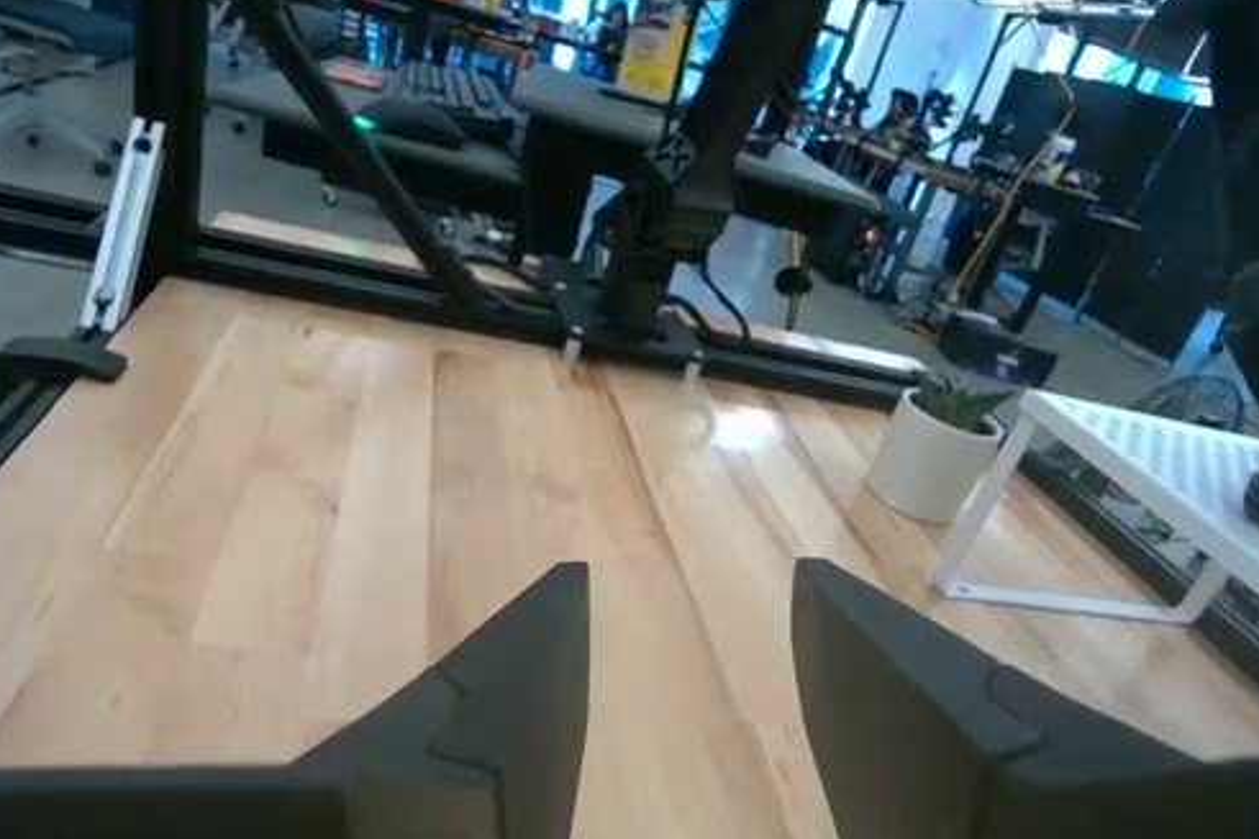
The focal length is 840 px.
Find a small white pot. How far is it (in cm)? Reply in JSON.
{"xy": [932, 460], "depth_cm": 58.3}
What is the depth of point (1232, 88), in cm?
33.5
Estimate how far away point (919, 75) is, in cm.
449.0
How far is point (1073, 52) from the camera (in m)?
4.360
